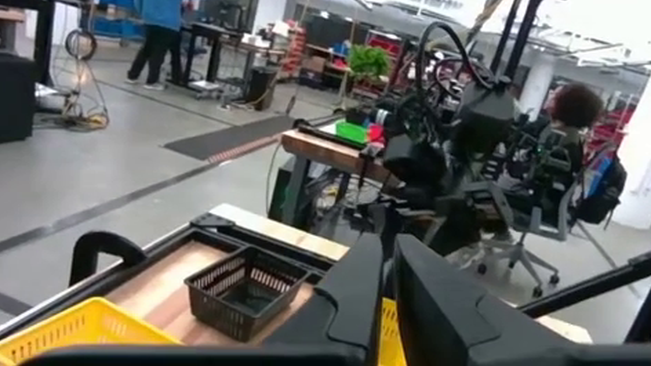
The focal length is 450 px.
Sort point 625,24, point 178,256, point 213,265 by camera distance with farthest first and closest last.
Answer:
point 625,24 > point 178,256 > point 213,265

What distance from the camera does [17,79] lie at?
10.546 feet

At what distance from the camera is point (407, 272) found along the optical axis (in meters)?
0.086

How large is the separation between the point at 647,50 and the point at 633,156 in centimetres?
106.4

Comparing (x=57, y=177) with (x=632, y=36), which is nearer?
(x=57, y=177)

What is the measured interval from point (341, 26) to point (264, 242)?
472.7 centimetres

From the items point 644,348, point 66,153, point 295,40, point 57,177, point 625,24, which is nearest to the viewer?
point 644,348

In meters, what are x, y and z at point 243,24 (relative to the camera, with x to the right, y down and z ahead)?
(-0.970, -1.891, 5.361)

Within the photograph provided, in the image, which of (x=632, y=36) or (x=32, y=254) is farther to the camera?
(x=632, y=36)

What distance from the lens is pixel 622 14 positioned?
4.175 metres

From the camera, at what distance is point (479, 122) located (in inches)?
19.41

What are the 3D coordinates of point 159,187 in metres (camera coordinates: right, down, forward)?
(-1.127, 0.028, 3.113)

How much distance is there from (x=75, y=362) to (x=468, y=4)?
522.4cm

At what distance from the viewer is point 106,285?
1.977 ft

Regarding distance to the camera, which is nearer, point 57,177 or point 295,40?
point 57,177

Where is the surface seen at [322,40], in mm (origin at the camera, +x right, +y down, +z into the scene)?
(-33, -1667, 5232)

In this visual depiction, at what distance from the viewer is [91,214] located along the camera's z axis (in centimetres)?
256.8

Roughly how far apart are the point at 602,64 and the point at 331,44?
2925mm

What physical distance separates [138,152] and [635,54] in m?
4.760

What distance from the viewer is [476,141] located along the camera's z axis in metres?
0.498

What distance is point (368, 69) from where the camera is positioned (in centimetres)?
219.7

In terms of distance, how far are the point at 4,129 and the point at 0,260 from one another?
1.612 m

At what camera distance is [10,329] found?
491 millimetres
